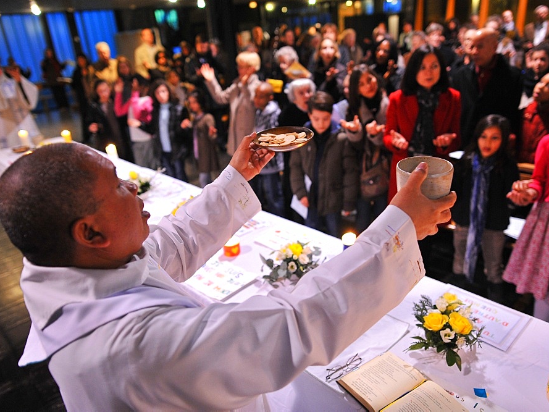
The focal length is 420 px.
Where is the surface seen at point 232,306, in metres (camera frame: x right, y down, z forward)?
(-0.09, 0.21, 0.86)

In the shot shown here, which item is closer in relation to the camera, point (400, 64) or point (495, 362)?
point (495, 362)

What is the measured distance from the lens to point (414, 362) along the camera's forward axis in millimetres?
1459

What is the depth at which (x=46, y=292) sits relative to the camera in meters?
0.85

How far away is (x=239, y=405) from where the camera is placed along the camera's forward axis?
2.89 feet

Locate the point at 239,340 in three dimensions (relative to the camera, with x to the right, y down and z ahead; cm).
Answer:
(-7, 26, 80)

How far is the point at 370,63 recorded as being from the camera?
7.48 meters

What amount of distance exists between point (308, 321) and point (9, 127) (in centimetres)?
655

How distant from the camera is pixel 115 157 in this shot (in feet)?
12.5

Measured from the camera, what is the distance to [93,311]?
0.83m

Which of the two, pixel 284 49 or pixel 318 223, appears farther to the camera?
pixel 284 49

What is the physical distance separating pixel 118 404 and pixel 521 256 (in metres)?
2.48

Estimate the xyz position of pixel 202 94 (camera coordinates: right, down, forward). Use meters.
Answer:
(-0.76, -1.18, 4.46)

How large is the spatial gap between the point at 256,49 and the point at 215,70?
1.44 metres

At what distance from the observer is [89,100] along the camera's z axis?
217 inches

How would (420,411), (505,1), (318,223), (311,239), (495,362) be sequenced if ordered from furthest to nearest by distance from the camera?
(505,1) > (318,223) > (311,239) > (495,362) > (420,411)

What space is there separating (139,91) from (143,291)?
486cm

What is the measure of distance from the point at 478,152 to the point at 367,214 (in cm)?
97

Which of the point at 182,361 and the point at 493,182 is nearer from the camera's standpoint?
the point at 182,361

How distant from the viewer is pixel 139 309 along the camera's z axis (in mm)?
839

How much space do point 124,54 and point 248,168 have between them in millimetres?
13077

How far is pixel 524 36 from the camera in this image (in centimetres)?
731

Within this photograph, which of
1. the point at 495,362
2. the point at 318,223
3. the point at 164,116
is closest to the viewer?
the point at 495,362
